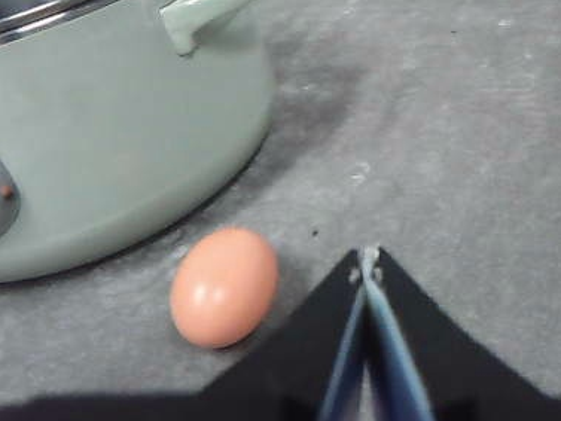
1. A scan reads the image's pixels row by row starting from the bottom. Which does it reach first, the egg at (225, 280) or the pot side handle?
The egg
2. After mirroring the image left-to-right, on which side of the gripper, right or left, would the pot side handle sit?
Right
